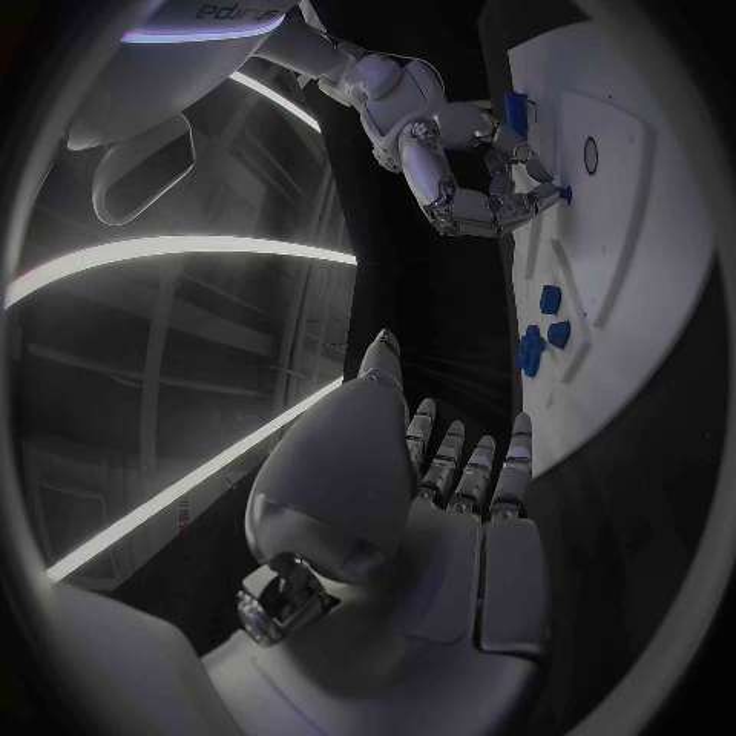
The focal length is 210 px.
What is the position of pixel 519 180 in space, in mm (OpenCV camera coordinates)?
(226, -231, 217)

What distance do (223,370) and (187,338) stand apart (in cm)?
50.1

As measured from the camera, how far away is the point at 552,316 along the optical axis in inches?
6.35

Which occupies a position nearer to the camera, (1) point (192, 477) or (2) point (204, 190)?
(1) point (192, 477)

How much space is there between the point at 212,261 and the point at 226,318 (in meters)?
0.518

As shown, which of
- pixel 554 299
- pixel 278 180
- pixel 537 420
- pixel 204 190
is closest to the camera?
pixel 554 299

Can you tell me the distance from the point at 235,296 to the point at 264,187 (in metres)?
1.243

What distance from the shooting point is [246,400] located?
7.586ft

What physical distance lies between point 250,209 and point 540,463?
299.2cm

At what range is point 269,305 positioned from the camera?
237.2cm

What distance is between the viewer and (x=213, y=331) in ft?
6.066

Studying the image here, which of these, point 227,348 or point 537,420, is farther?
point 227,348

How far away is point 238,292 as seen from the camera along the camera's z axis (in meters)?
2.003

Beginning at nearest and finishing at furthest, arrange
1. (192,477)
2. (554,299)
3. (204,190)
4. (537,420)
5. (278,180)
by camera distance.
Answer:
(554,299) < (537,420) < (192,477) < (204,190) < (278,180)

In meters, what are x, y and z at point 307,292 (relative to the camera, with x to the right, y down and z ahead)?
(-0.844, -0.833, 2.647)

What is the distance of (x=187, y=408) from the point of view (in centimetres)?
169.5

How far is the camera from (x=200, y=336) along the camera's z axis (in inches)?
67.92

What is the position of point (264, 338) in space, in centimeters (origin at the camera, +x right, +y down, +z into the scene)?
(-132.2, -31.6, 239.8)

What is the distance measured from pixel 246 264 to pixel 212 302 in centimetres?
52.0

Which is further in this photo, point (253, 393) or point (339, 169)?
point (253, 393)

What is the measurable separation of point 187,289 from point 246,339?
823mm

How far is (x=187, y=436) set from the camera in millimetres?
1698

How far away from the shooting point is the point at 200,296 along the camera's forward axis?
1657mm
